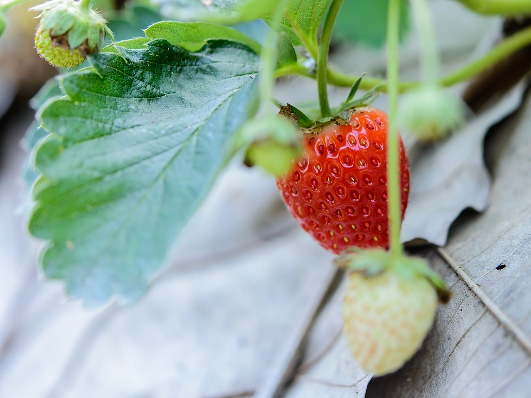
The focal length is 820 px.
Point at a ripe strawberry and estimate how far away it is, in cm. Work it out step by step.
Pixel: (345, 183)
Edges: (327, 249), (365, 110)
Size in pixels = √((365 − 327)² + (249 − 110)²) = 144 px
True size ≈ 3.3 cm
Depth = focal length × true size / size in pixels = 820 × 3.3 / 144 = 18.8 cm
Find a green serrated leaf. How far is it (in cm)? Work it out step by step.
Pixel: (133, 161)
Edges: (61, 277), (209, 42)
Size in pixels = √((209 − 61)² + (277 − 42)²) = 278 px
True size ≈ 5.5 cm
Depth = focal length × true size / size in pixels = 820 × 5.5 / 278 = 16.2 cm
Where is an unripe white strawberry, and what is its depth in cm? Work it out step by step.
Pixel: (389, 312)
Edges: (371, 372), (403, 257)
Size in pixels = √((403 − 371)² + (372 − 257)²) = 119 px
True size ≈ 2.2 cm
Depth = focal length × true size / size in pixels = 820 × 2.2 / 119 = 15.2 cm
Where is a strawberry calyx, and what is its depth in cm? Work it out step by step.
Pixel: (394, 266)
Edges: (337, 257), (450, 292)
Size in pixels = √((450 − 337)² + (292 − 257)²) = 118 px
True size ≈ 2.2 cm
Depth = focal length × true size / size in pixels = 820 × 2.2 / 118 = 15.3 cm
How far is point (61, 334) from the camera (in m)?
0.264
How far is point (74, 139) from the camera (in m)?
0.163
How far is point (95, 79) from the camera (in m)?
0.170
